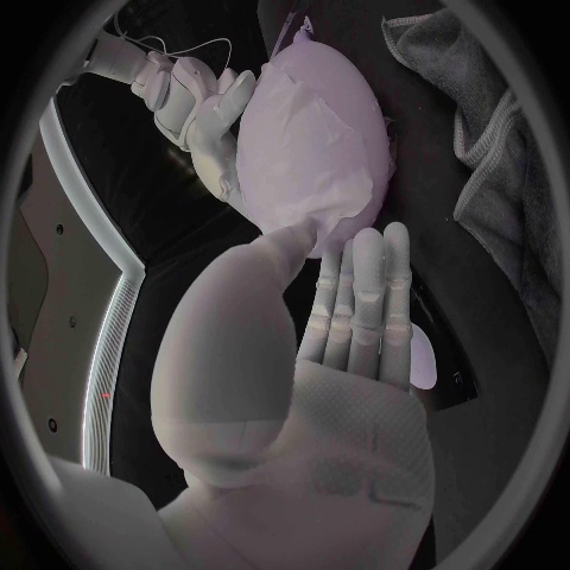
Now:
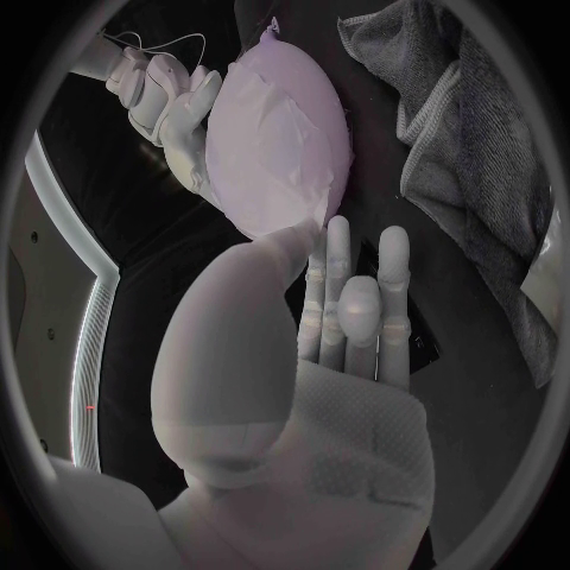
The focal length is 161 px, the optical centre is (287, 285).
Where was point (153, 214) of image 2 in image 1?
[180, 217]
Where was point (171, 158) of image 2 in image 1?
[199, 164]
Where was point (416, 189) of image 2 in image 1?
[474, 217]
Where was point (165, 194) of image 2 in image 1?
[192, 198]
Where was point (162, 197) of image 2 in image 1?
[188, 201]
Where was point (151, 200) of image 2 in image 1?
[178, 203]
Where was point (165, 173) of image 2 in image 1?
[192, 179]
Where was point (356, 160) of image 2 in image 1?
[400, 175]
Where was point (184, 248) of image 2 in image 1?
[210, 253]
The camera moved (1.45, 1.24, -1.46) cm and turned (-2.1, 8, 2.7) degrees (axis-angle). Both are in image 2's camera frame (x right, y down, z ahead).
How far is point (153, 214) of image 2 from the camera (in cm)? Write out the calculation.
Match in image 1: (180, 217)
Lens distortion: too large to triangulate
Depth by eye ≈ 88.2 cm
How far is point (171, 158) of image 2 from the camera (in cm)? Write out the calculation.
Match in image 1: (199, 164)
Lens distortion: too large to triangulate
Depth by eye ≈ 18.7 cm
